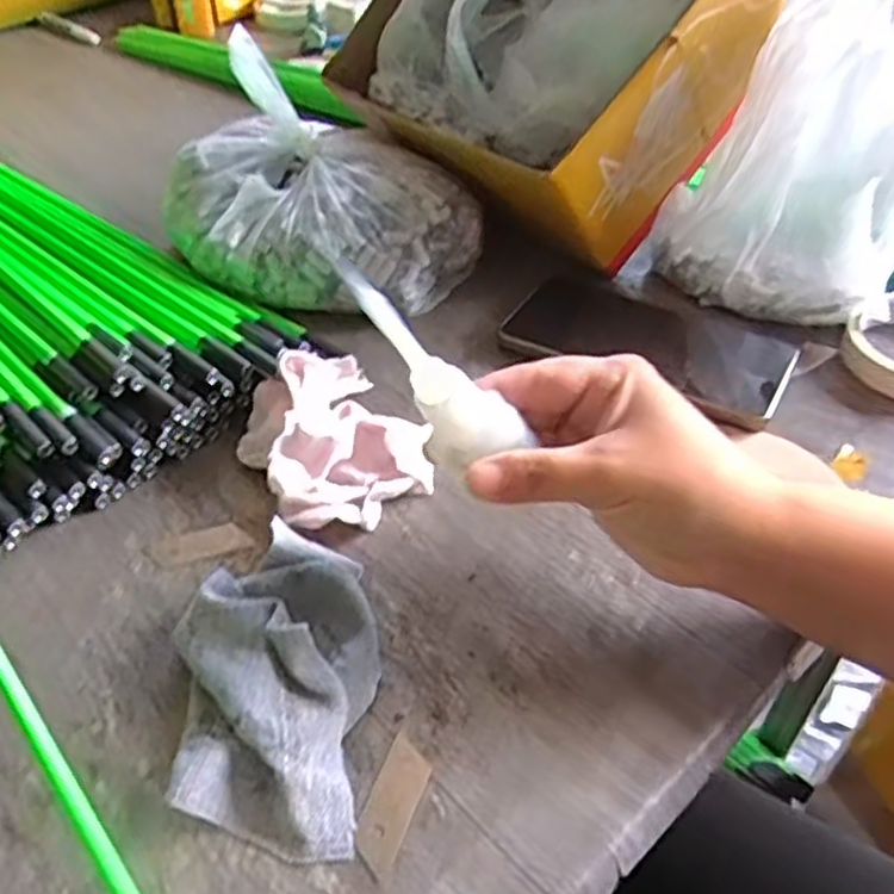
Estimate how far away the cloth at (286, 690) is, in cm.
32.6
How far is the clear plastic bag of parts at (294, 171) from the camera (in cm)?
52.7
